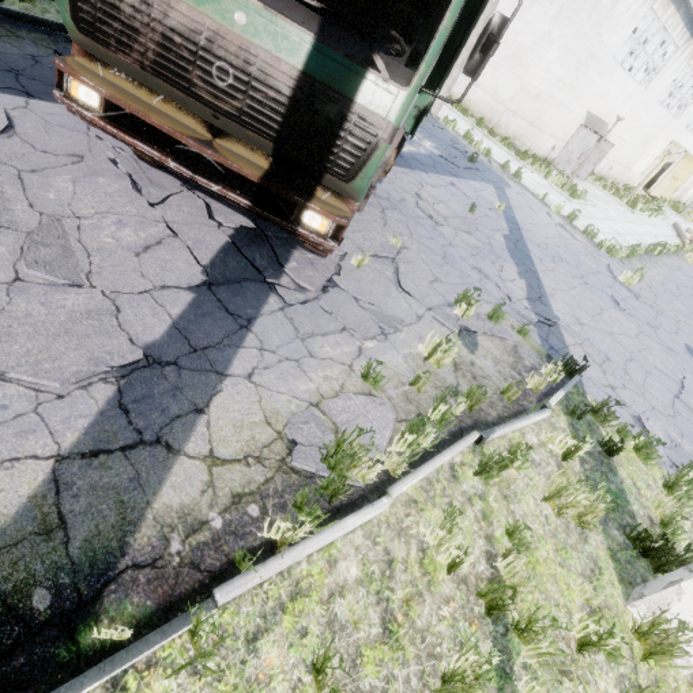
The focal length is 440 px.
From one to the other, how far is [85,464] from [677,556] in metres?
5.46

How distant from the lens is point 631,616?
155 inches

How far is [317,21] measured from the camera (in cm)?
328

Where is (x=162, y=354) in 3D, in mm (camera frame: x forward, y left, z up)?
(3762, 1554, -55)

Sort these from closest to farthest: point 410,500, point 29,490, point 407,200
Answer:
point 29,490 < point 410,500 < point 407,200

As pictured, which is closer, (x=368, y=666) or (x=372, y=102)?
(x=368, y=666)

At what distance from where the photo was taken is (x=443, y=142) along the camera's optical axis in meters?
14.4

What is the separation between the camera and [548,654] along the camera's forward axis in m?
3.26

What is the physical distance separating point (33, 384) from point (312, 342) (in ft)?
7.91

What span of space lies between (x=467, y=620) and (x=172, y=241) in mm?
4404

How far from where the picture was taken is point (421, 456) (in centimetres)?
425

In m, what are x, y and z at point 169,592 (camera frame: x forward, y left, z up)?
(2.68, 1.03, -1.43)

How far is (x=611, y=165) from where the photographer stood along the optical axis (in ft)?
86.5

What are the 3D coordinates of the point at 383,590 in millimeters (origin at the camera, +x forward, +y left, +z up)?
(3234, -269, -1730)

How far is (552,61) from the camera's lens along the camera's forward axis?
1817cm

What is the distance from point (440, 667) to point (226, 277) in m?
3.88

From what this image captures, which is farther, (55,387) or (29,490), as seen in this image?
(55,387)

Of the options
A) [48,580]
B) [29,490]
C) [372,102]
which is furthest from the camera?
[372,102]

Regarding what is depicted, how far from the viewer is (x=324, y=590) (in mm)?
3062

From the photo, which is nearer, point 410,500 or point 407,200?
point 410,500

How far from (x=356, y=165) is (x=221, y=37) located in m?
1.41

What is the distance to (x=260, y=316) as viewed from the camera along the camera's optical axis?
15.1 feet

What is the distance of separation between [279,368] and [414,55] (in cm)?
406
